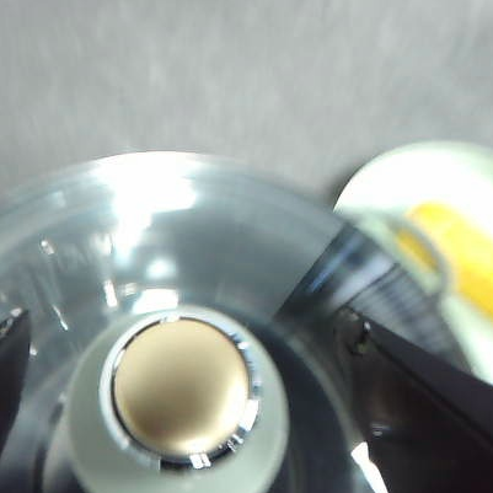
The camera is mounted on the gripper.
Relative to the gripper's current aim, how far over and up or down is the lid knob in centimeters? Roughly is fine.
0 cm left, then 3 cm down.
